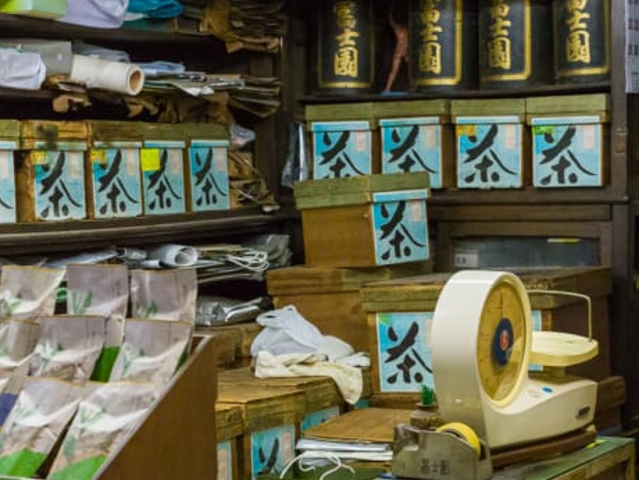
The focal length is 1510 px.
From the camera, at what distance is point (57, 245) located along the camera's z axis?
5.59 metres

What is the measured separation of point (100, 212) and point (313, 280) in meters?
0.84

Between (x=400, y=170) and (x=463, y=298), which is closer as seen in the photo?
(x=463, y=298)

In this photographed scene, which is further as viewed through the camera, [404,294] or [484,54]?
[484,54]

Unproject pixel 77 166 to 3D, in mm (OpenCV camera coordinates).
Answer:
(-895, -270, 5615)

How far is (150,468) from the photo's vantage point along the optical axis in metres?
2.41

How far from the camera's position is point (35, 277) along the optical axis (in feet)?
9.41

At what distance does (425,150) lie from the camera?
6415 millimetres

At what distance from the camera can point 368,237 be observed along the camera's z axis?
5827 mm

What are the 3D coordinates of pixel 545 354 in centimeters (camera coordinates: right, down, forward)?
(59, 30, 392)

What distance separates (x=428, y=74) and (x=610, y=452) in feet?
9.70

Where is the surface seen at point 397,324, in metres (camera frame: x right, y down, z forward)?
(0.28, 0.30, 5.30)

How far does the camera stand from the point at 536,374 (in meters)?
4.08

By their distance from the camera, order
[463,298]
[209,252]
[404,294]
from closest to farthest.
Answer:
1. [463,298]
2. [404,294]
3. [209,252]

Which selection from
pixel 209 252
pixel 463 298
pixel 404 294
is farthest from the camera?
pixel 209 252

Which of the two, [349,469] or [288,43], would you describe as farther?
[288,43]

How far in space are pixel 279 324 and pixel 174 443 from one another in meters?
3.10

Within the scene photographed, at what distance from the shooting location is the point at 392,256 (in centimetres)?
589

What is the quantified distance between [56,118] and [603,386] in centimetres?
237

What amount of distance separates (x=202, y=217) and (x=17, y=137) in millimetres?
1056

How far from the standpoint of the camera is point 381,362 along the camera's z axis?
5.33 meters

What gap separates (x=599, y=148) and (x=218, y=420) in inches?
90.3

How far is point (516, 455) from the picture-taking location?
3539mm
